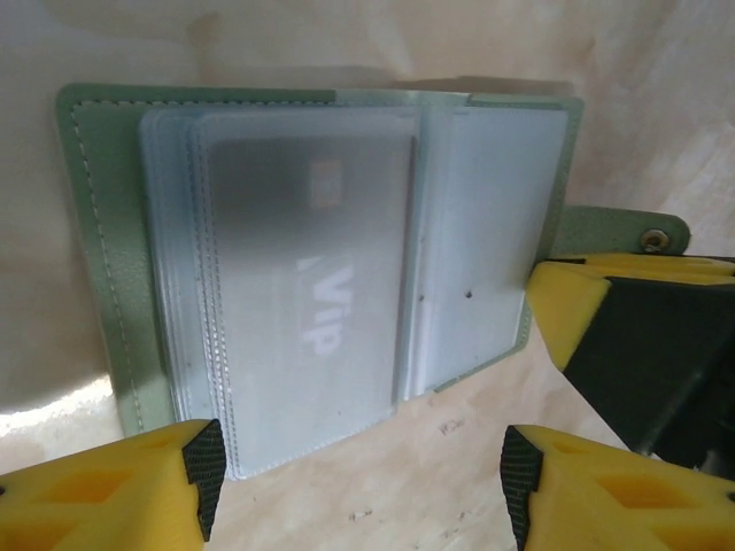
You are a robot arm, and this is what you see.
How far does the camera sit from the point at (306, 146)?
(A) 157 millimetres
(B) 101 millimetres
(B)
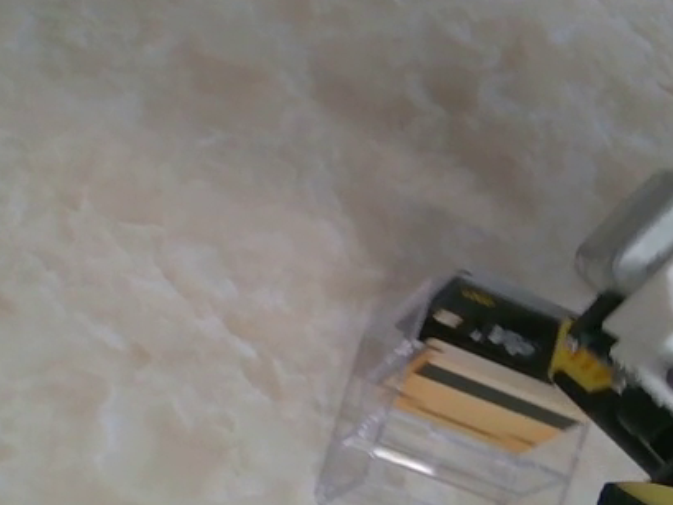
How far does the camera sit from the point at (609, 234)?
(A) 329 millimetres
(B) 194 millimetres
(B)
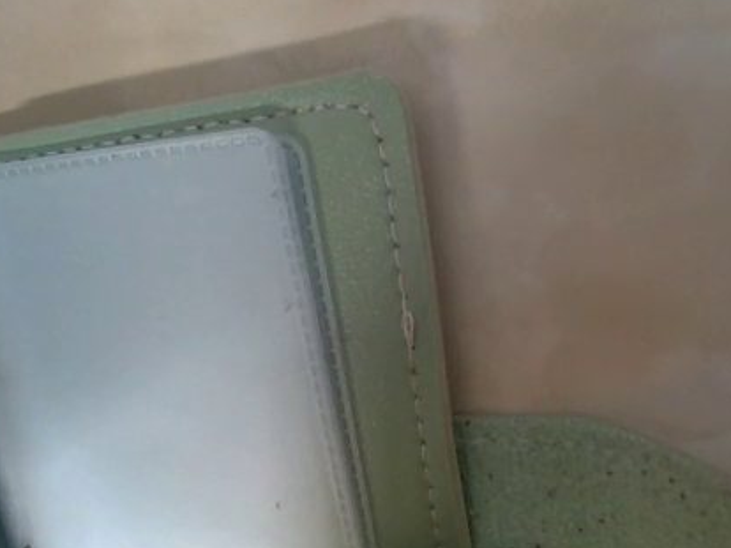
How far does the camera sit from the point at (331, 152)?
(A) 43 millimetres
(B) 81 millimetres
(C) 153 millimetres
(B)
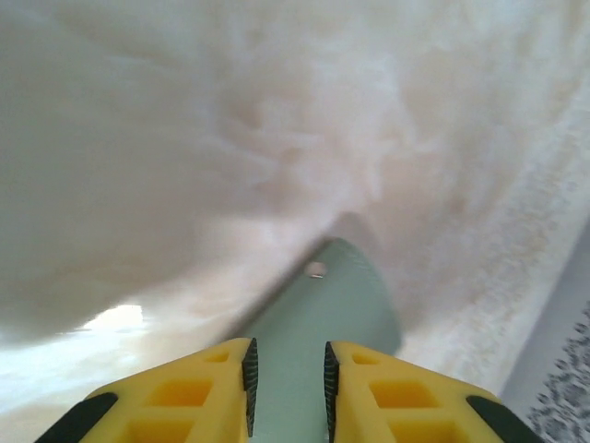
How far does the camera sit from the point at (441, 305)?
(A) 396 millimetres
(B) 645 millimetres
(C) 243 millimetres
(C)
